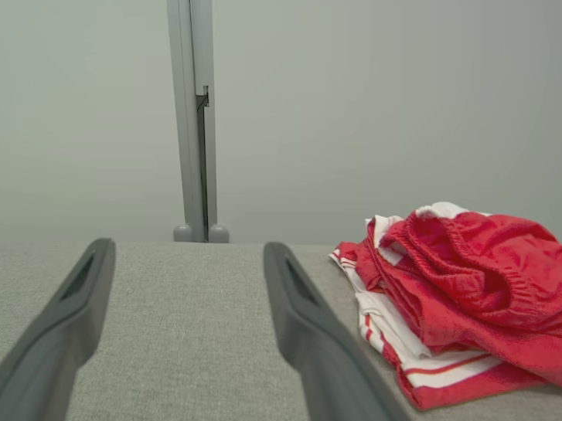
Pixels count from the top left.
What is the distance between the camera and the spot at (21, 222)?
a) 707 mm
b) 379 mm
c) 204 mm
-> a) 707 mm
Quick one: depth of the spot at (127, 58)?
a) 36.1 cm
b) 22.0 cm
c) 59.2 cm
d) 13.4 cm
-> c) 59.2 cm
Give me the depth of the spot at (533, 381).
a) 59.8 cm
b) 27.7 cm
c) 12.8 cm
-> b) 27.7 cm
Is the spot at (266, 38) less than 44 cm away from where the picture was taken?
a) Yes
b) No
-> b) No
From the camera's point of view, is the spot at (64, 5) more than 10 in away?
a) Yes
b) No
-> a) Yes
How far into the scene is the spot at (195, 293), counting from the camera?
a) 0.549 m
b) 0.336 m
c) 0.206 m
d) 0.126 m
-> b) 0.336 m
